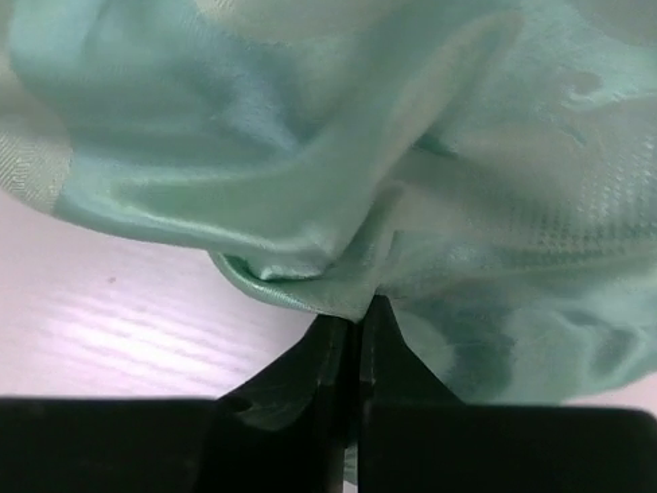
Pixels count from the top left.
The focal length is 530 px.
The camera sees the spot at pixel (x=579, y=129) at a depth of 13.2 centimetres.
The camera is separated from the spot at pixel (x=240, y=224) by 13.1 centimetres.
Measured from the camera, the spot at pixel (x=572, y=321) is 14.4 centimetres away.
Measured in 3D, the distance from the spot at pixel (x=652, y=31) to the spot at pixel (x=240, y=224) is 11.7 centimetres.
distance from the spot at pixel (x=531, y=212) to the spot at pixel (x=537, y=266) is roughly 1.4 centimetres
